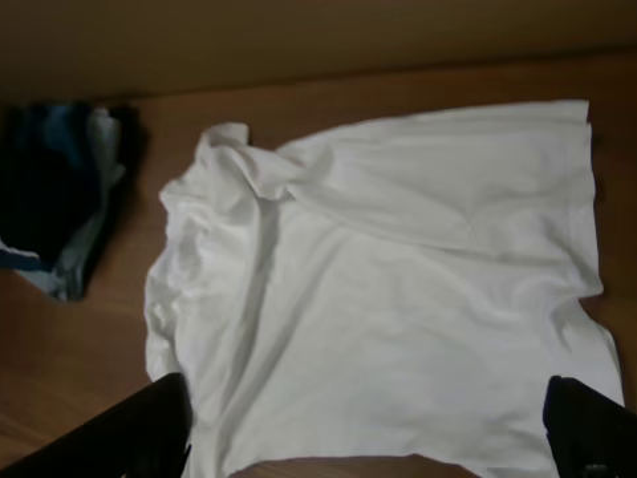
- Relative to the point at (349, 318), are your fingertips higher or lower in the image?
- lower
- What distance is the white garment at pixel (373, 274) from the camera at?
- 526 mm
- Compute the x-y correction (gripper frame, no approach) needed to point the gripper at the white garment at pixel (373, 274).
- 7 mm left, 187 mm down
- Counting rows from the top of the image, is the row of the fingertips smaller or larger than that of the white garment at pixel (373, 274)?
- larger
